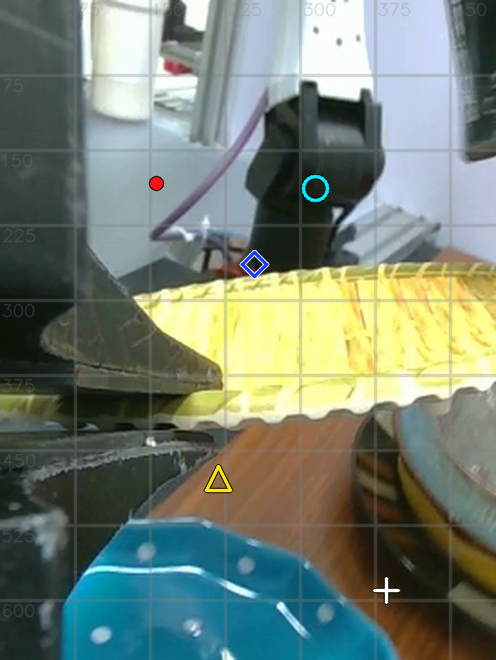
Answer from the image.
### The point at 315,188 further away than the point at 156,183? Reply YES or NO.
NO

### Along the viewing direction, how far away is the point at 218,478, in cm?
38.6 cm

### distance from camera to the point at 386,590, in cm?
33.4 cm

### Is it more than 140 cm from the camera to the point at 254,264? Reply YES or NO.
NO

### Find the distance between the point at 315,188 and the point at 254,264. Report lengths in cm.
9.2 cm

